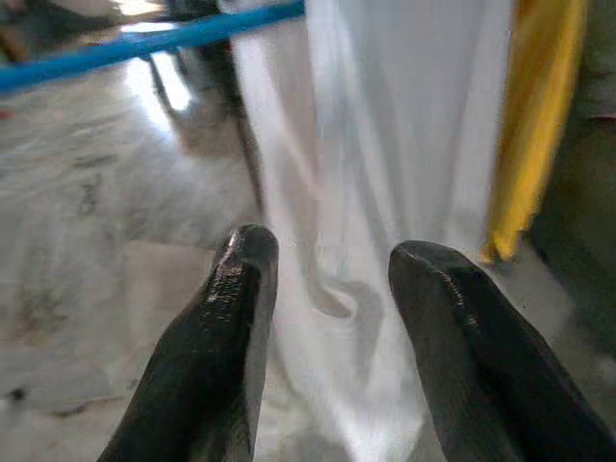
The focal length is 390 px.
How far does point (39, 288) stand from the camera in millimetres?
1088

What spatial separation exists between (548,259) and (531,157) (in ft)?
1.312

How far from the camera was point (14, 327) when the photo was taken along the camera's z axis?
1000 millimetres

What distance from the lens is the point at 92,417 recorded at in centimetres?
83.8

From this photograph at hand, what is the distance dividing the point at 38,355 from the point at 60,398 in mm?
142

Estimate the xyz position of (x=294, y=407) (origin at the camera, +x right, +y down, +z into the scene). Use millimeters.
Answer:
(-36, 368, 808)

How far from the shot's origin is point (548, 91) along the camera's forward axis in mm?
603

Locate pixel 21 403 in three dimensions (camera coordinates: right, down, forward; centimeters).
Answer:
(-64.6, 38.7, 87.0)

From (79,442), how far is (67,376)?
0.502ft

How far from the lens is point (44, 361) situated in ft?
3.039

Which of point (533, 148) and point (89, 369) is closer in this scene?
point (533, 148)

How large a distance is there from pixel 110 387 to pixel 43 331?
0.270m

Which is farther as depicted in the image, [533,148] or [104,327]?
[104,327]

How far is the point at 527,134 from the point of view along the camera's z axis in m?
0.648

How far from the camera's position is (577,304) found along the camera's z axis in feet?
2.865

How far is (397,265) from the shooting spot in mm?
95

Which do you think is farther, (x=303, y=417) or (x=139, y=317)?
(x=139, y=317)
